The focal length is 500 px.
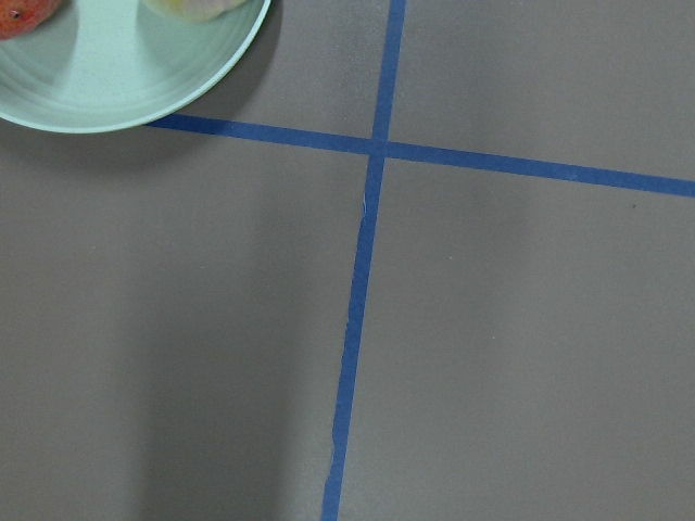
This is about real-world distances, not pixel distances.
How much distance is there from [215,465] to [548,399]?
0.21m

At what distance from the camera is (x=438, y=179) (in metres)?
0.32

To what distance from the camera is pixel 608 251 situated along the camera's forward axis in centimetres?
31.6

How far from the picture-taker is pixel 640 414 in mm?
314

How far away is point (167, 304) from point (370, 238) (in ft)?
0.43

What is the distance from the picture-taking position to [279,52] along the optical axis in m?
0.32

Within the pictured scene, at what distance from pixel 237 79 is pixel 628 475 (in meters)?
0.35

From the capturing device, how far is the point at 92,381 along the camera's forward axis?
0.31 m

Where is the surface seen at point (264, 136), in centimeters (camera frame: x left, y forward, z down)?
(5.2, 31.5, -7.7)

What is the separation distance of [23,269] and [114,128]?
0.357ft

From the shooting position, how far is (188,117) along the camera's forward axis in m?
0.31

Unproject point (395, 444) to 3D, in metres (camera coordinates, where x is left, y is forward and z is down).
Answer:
(-0.030, 0.310, 0.115)

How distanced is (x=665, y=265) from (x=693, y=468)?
0.13 metres

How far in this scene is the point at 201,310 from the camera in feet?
1.02

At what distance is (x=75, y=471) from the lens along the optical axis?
306mm

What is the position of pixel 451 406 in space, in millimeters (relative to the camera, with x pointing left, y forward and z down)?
(-64, 312, 92)

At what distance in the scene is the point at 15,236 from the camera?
31.0 centimetres

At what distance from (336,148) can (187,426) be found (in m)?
0.20
